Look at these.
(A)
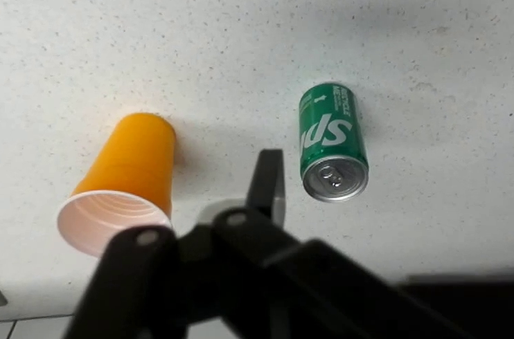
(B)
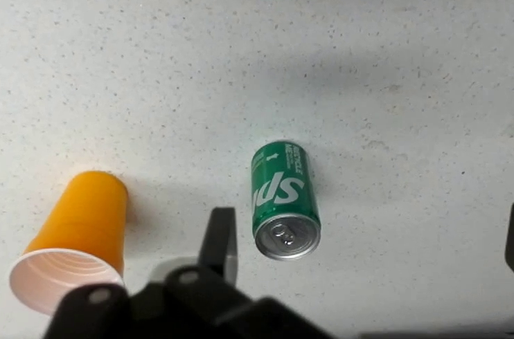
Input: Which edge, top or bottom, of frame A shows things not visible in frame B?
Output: bottom
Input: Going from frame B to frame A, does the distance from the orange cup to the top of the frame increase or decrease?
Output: decrease
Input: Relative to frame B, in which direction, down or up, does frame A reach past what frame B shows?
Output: down
